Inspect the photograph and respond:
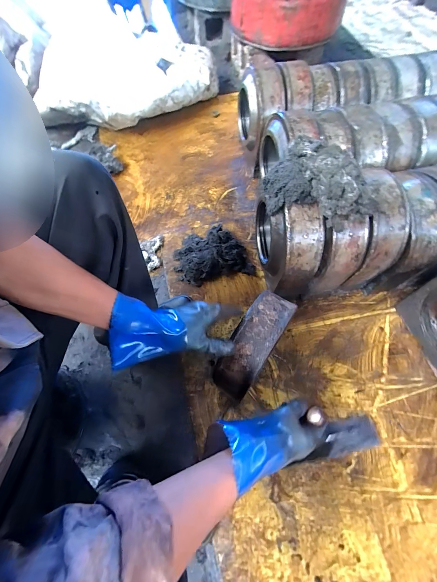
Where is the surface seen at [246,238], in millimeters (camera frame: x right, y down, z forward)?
(105, -198, 918)

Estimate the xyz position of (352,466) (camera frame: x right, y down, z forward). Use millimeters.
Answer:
(320, 419, 582)

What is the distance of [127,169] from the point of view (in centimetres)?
105.7

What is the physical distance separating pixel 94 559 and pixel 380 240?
69.9cm

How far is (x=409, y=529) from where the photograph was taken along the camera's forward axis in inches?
20.88

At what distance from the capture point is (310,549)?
0.522 meters

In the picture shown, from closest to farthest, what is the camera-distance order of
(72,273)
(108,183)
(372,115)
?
(72,273)
(108,183)
(372,115)

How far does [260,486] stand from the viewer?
0.575 meters

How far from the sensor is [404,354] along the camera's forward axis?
0.701 m

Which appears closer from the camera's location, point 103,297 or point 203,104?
point 103,297

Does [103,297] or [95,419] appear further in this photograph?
[95,419]

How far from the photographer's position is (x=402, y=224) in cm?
56.1

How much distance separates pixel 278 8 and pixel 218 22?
537mm

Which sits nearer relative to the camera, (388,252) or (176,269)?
(388,252)

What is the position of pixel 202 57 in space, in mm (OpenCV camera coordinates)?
(-75, -1067, 1111)

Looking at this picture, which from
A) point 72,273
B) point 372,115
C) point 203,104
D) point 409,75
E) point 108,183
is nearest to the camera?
point 72,273

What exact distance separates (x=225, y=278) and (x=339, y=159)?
0.449 meters

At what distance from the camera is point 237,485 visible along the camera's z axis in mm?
310

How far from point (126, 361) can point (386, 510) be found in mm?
667

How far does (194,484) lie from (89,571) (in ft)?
0.444

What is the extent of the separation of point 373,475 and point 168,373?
0.558 m

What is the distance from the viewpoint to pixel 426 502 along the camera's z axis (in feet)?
1.800

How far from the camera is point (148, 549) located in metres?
0.213
